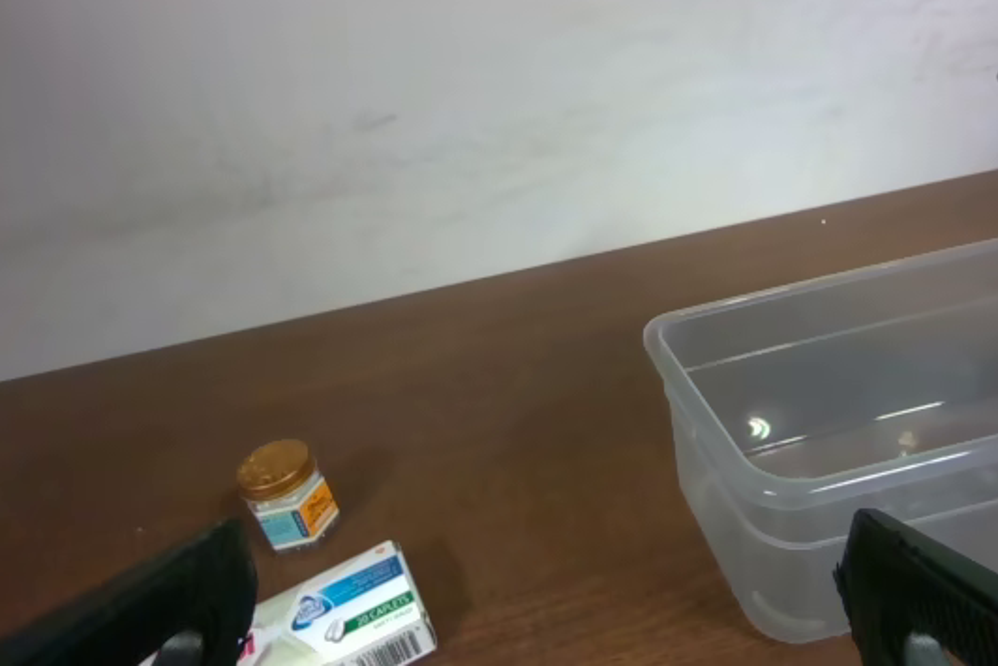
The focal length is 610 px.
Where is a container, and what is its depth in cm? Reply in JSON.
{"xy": [903, 387], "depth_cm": 34.5}
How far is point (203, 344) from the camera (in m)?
0.586
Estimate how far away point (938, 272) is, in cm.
31.5
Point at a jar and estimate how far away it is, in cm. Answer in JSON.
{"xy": [282, 484], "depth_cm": 31.3}
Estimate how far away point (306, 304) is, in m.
0.600
